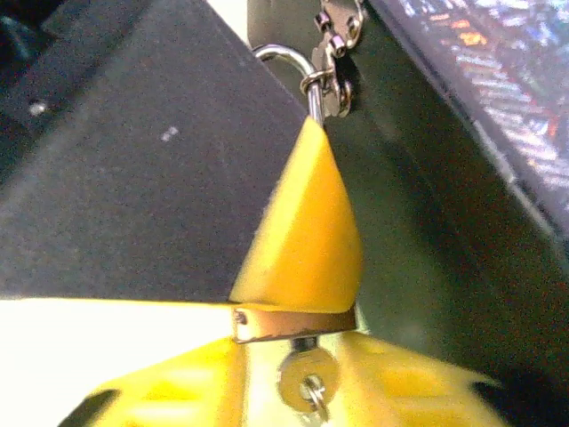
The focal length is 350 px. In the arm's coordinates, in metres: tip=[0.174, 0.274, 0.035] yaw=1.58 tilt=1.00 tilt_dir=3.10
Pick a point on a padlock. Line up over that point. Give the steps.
Padlock: at (293, 322)
Going straight down, the gripper lands at: (293, 349)
Gap right in the image ≈ -0.002 m
Gap up in the image ≈ 0.002 m
Image right, in the arm's axes = (cos(yaw), sin(yaw)) = (cos(1.58), sin(1.58)) = (-0.009, 1.000)
Image up, in the arm's axes = (-sin(yaw), cos(yaw)) = (-1.000, -0.009)
Move = gap right × image right + gap up × image up = -0.002 × (-0.009, 1.000) + 0.002 × (-1.000, -0.009) = (-0.002, -0.002) m
New position = tip + move = (0.174, 0.274) + (-0.002, -0.002) = (0.172, 0.272) m
Distance to move = √((-0.002)² + (-0.002)²) = 0.003 m
Already lined up (within 0.02 m)? 0.003 < 0.02, so yes
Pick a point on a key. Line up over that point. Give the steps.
Key: at (307, 375)
Going straight down, the gripper lands at: (293, 349)
Gap right in the image ≈ 0.002 m
Gap up in the image ≈ -0.007 m
Image right, in the arm's axes = (cos(yaw), sin(yaw)) = (cos(1.58), sin(1.58)) = (-0.009, 1.000)
Image up, in the arm's axes = (-sin(yaw), cos(yaw)) = (-1.000, -0.009)
Move = gap right × image right + gap up × image up = 0.002 × (-0.009, 1.000) + (-0.007) × (-1.000, -0.009) = (0.007, 0.002) m
New position = tip + move = (0.174, 0.274) + (0.007, 0.002) = (0.181, 0.276) m
Distance to move = √(0.007² + 0.002²) = 0.007 m
Already lined up (within 0.02 m)? 0.007 < 0.02, so yes
